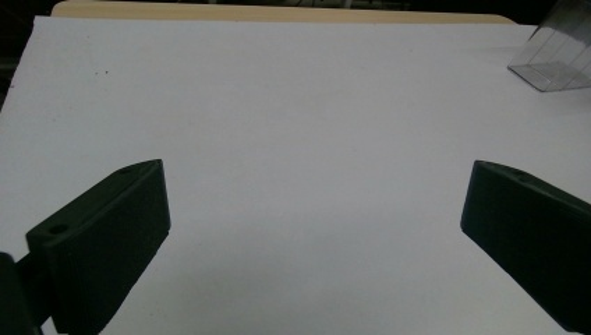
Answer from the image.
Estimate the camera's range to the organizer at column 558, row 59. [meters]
0.388 m
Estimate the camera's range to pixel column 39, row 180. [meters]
0.187 m
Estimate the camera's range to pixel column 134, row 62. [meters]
0.281 m
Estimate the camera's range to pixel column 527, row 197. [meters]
0.073 m
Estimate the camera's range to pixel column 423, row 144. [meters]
0.276 m
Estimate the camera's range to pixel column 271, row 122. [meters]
0.259 m
